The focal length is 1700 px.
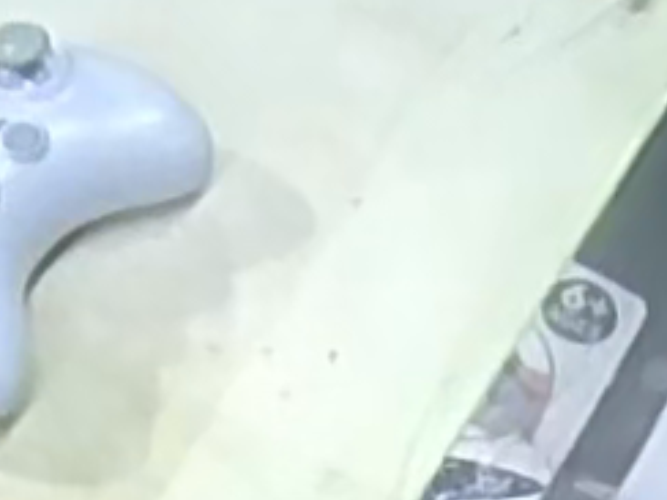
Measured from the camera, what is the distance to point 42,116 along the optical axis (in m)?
0.444

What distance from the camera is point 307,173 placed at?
47.1 cm

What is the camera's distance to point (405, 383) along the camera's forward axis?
16.64 inches

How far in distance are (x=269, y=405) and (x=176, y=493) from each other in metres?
0.032

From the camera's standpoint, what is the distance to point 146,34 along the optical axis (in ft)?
1.688

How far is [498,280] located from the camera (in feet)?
1.445

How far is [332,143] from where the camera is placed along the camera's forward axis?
1.574 ft

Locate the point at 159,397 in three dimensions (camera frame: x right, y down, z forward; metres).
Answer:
(-0.043, 0.037, 0.429)

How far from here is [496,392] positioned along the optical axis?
1.375ft

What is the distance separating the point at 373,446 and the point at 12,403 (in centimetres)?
8.9

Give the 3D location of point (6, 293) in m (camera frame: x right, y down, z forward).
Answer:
(-0.081, 0.011, 0.425)

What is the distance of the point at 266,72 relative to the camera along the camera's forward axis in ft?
1.641

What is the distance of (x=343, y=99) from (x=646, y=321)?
0.113m

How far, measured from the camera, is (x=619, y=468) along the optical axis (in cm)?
40.7

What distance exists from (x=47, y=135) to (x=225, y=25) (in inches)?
3.75

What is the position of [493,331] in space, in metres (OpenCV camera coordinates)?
(0.040, 0.021, 0.430)

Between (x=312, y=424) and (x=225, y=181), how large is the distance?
0.085 meters

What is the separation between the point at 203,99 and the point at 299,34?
4.0 centimetres
